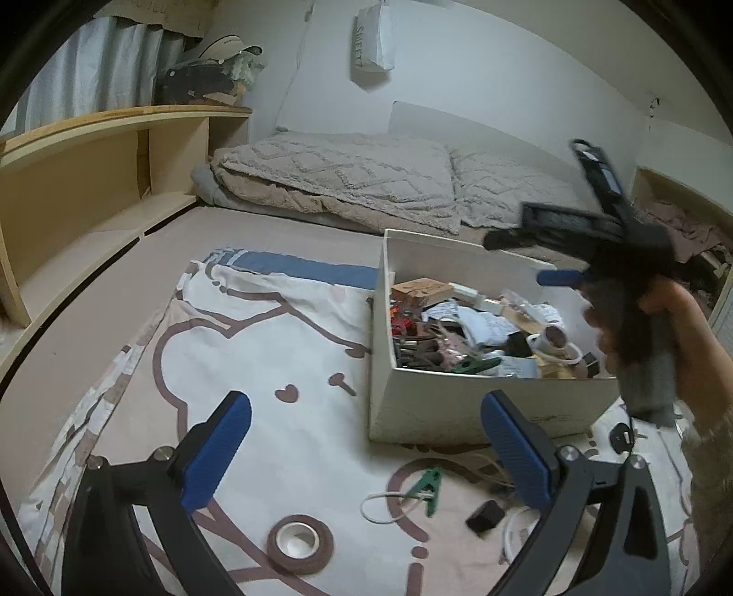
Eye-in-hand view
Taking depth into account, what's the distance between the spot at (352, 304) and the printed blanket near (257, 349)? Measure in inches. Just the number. 6.2
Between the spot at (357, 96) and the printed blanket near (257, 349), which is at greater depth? spot at (357, 96)
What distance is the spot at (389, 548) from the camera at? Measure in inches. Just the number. 6.4
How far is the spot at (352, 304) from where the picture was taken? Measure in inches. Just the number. 16.2
